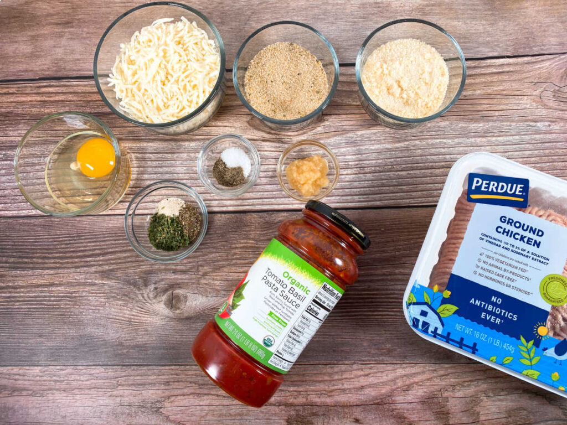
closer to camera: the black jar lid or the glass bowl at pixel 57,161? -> black jar lid
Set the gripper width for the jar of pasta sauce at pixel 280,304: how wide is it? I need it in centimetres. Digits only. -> 7.2
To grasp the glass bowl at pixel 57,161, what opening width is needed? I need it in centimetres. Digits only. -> 10.5
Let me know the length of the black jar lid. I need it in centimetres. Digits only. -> 5.9
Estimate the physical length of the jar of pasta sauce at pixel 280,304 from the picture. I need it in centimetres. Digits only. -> 17.1
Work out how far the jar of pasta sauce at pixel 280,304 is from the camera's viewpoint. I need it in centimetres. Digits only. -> 37.3
